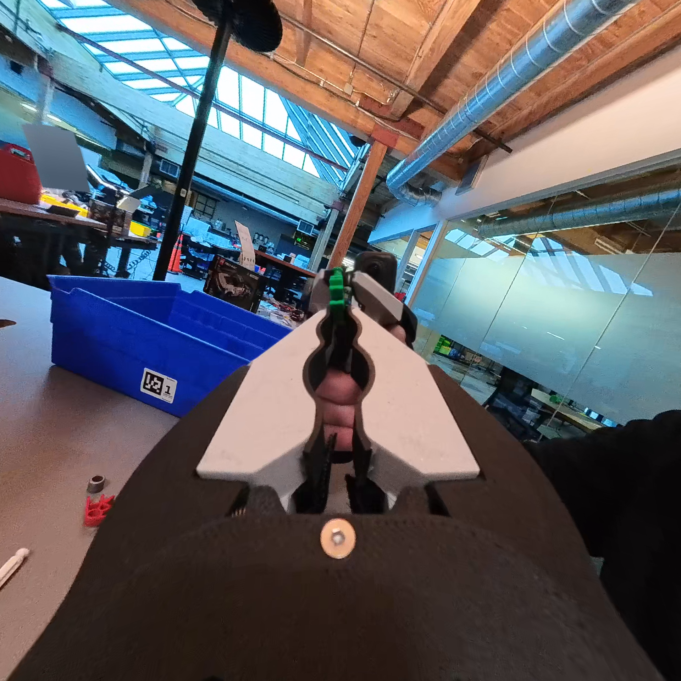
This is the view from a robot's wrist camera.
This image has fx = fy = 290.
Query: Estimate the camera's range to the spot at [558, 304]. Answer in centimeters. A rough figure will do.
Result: 207
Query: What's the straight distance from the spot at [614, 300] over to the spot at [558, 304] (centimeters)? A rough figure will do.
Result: 34
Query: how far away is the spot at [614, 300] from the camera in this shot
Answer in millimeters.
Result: 1750
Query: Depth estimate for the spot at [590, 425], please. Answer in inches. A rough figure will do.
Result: 88
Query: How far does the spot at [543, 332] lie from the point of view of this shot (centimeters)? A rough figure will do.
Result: 211
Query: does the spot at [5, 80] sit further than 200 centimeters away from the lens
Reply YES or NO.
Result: YES
